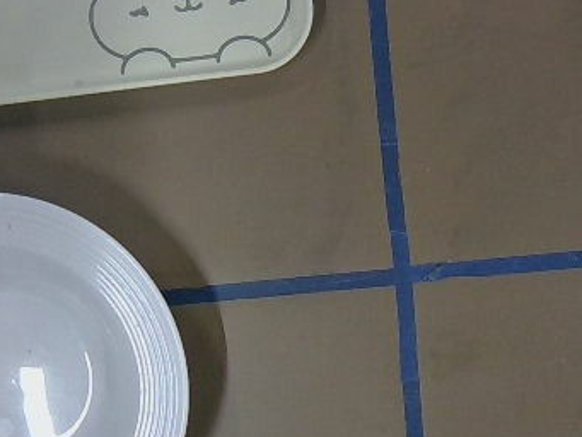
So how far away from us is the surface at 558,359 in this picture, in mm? Its depth is about 458 mm.
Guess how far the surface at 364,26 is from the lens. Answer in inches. Around 18.2 in.
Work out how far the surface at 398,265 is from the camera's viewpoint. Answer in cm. Maybe 46.4 cm.
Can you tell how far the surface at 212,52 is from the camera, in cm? It's 46.7 cm away.
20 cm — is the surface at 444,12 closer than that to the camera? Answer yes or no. no
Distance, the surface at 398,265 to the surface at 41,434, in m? About 0.238 m.
